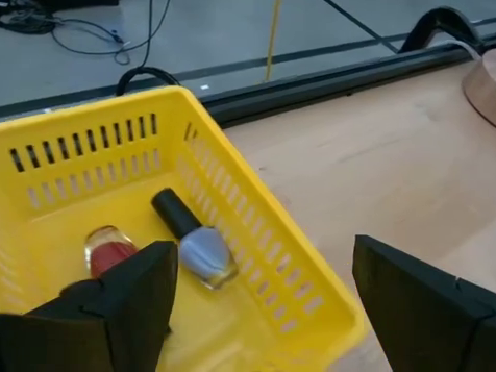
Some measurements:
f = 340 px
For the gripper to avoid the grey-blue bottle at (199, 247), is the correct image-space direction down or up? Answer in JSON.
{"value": "up"}

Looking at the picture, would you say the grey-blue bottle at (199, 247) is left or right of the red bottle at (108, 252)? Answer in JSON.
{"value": "right"}

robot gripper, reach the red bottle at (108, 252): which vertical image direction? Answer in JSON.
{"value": "down"}

